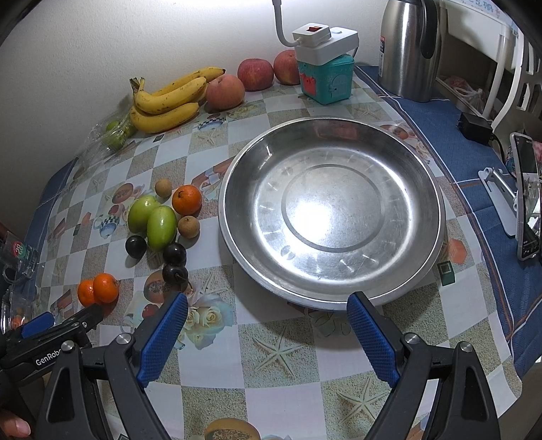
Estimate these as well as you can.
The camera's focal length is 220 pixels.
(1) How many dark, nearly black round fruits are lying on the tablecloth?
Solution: Four
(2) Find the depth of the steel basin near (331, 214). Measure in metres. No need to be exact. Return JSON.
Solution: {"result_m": 0.23}
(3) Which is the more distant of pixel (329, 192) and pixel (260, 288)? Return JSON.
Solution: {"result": "pixel (329, 192)"}
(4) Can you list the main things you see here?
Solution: Metal basin, bananas, red, orange, green and dark fruits, steel jug, teal container, gripper fingers, patterned tablecloth
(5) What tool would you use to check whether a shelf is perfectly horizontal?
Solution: A spirit level
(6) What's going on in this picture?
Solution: A gripper with two black and blue fingers reaches over a table with a patterned cloth, where a big empty metal basin sits beside assorted fruit.
